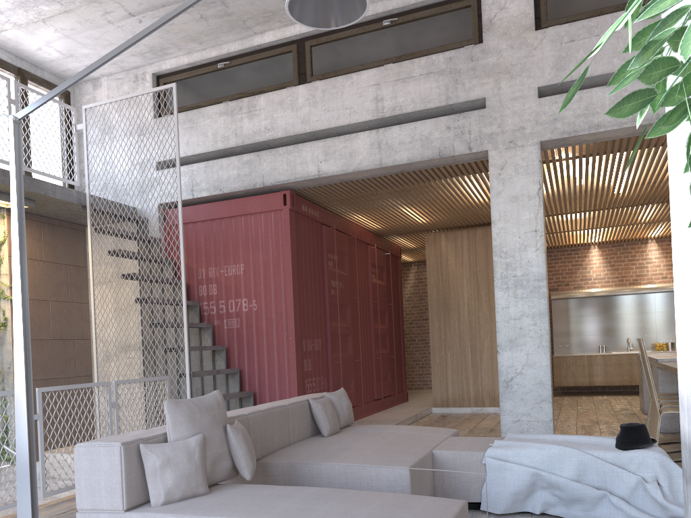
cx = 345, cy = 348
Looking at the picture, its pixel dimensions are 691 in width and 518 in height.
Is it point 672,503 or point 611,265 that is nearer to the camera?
point 672,503

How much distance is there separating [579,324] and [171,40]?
31.9ft

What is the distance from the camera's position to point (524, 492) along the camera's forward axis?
407cm

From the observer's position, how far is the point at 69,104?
8.28m

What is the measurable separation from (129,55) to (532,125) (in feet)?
17.0

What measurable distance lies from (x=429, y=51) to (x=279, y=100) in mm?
1858

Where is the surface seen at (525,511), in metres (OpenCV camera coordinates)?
(1.27, 1.15, 4.17)

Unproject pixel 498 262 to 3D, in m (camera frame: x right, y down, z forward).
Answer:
(1.61, -0.91, 6.25)

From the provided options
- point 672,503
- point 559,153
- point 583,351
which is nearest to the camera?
point 672,503

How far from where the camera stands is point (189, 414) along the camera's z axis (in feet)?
10.9

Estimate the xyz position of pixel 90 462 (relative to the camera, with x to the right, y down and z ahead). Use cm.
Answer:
(-134, 60, 310)

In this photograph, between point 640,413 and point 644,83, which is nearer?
point 644,83

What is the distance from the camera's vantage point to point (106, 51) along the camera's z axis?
7.51 metres

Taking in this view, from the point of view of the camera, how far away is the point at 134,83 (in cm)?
798

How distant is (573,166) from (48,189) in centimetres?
609

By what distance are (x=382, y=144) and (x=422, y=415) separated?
4726 millimetres

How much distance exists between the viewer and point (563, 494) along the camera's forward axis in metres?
3.98

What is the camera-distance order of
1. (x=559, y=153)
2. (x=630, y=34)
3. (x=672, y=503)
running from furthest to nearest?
(x=559, y=153), (x=672, y=503), (x=630, y=34)

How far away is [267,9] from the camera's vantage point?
6.75 meters

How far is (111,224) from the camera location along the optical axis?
8.16 metres

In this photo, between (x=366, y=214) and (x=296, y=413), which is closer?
(x=296, y=413)

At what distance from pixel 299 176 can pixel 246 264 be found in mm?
1291

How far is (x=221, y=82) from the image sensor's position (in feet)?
24.9
